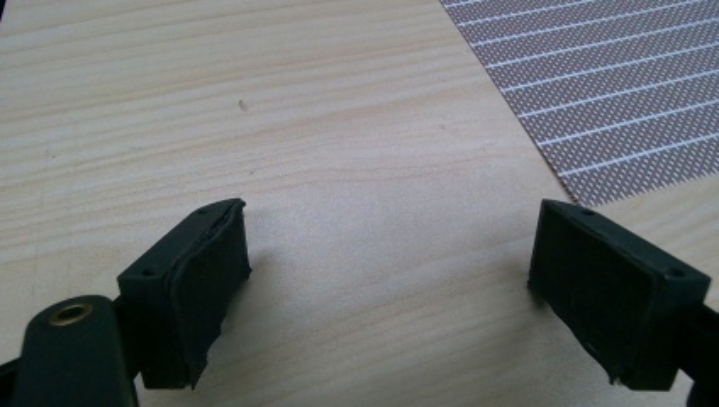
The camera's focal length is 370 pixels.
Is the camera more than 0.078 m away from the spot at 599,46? yes
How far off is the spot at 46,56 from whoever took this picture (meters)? The depth is 0.141 m.
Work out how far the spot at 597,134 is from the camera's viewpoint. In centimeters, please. About 12.2 cm.
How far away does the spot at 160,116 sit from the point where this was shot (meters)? About 0.126 m from the camera.
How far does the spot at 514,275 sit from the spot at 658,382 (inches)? Straight line: 1.6 in.
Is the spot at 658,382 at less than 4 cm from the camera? no
